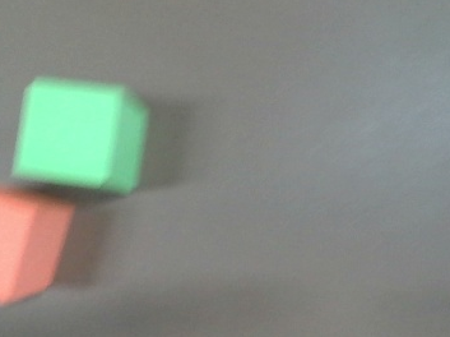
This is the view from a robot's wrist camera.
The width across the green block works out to 0.083m.
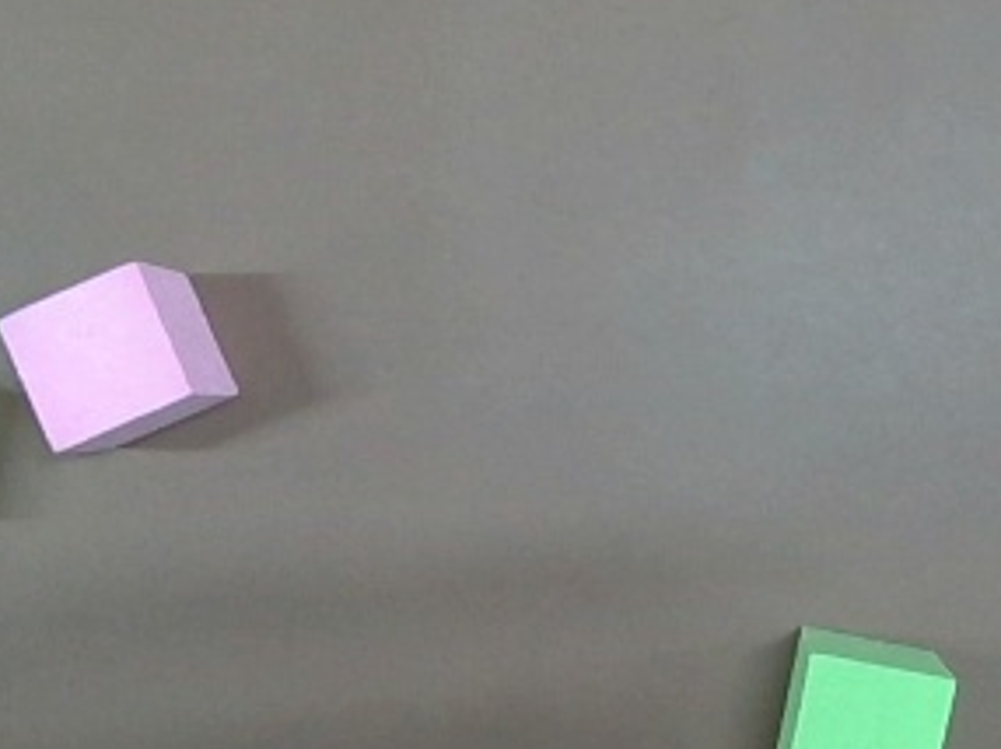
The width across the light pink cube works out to 0.075m.
